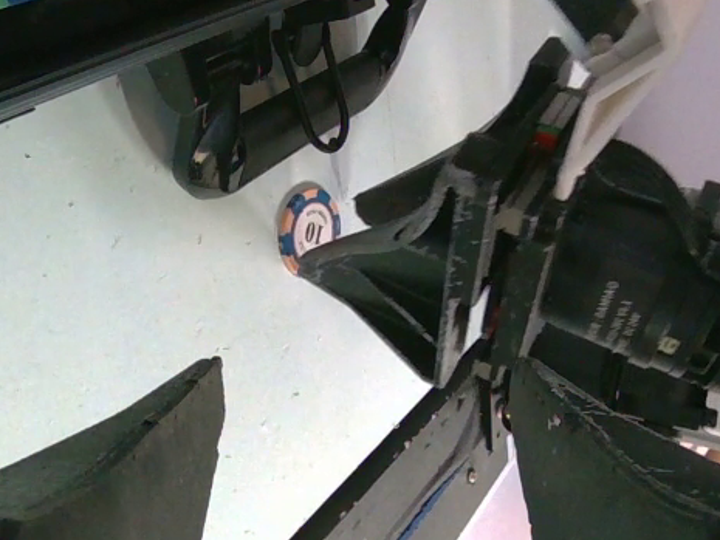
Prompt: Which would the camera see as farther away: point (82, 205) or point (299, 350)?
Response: point (299, 350)

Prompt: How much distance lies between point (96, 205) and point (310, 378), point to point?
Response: ~13.9 centimeters

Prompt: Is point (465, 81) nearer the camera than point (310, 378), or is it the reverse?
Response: point (310, 378)

